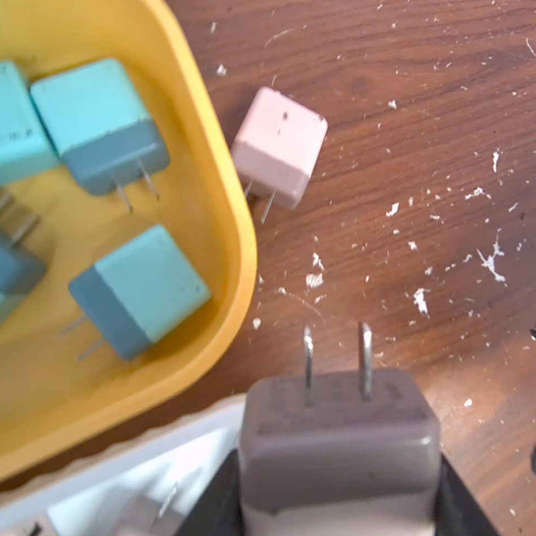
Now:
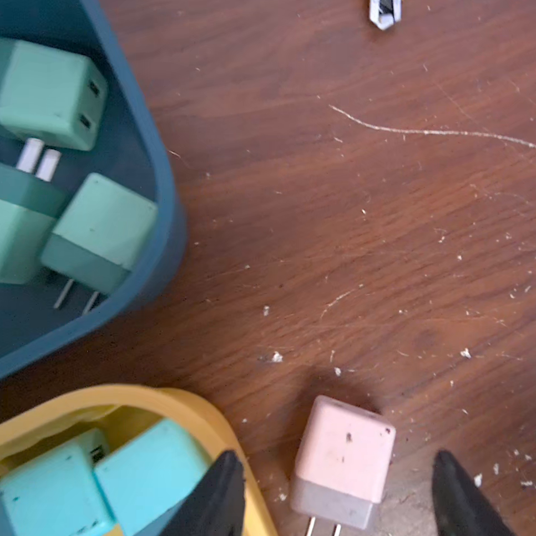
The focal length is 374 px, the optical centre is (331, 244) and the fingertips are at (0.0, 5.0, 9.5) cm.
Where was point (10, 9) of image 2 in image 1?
out of view
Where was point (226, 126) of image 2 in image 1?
out of view
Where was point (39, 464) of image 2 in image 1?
out of view
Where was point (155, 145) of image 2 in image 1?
out of view
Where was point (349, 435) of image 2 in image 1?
[285, 114]
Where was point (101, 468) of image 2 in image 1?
[38, 86]
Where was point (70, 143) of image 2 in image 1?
out of view
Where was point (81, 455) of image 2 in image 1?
[16, 73]
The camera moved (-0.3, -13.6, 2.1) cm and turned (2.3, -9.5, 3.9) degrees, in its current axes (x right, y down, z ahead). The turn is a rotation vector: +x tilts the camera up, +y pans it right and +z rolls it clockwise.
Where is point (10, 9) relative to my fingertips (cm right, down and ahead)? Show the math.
In image 1: out of view, so can't triangulate
Estimated depth ≈ 16.9 cm
Right of the camera ≈ -14.5 cm
Down from the camera ≈ -10.0 cm
From the fingertips = (right, down, depth) − fingertips = (-14.5, -10.0, 16.9) − (0.0, 5.0, 9.5) = (-14.5, -15.0, 7.4) cm
Would closing now pinch that exact spot? no
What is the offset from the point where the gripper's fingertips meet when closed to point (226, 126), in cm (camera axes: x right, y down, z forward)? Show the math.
In image 1: out of view, so can't triangulate
Estimated depth ≈ 21.6 cm
Right of the camera ≈ -6.1 cm
Down from the camera ≈ -6.4 cm
From the fingertips = (right, down, depth) − fingertips = (-6.1, -6.4, 21.6) − (0.0, 5.0, 9.5) = (-6.1, -11.4, 12.1) cm
Would closing now pinch that exact spot? no
